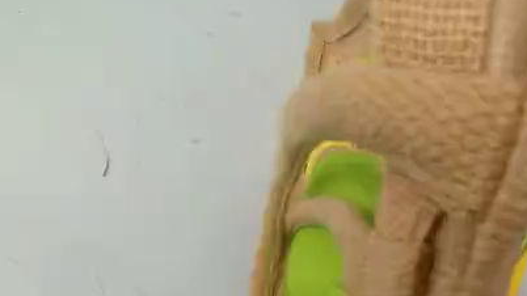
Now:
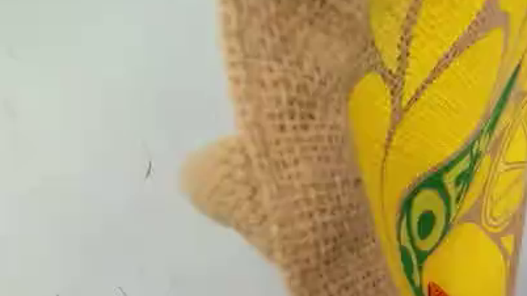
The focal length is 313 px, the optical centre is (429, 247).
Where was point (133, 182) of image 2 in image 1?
[88, 182]
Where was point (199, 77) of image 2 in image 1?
[165, 57]
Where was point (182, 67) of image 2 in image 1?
[145, 44]
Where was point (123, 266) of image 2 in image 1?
[80, 281]
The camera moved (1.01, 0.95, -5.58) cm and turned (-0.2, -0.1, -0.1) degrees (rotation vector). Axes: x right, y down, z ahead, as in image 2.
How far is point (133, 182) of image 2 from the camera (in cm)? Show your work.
In image 1: (88, 182)
Lens distortion: too large to triangulate
Depth: about 33.7 cm
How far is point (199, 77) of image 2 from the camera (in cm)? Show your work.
In image 1: (165, 57)
Lens distortion: too large to triangulate
Depth: about 32.3 cm
